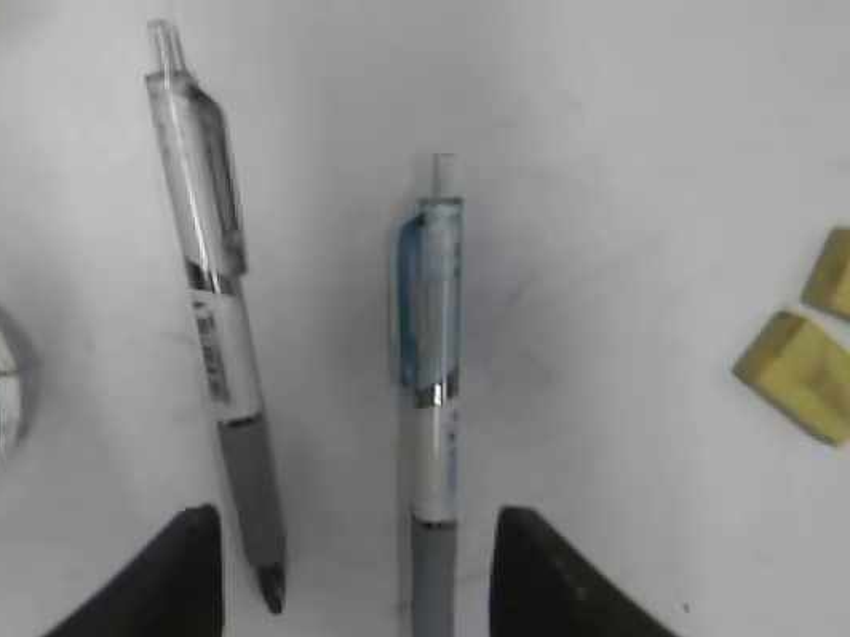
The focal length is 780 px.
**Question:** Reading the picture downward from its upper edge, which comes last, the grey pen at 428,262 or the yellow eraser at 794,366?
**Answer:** the yellow eraser

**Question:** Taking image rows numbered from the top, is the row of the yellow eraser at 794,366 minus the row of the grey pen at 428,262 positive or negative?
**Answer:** positive

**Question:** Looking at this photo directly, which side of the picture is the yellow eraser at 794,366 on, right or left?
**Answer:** right

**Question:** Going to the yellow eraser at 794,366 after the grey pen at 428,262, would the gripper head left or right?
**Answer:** right

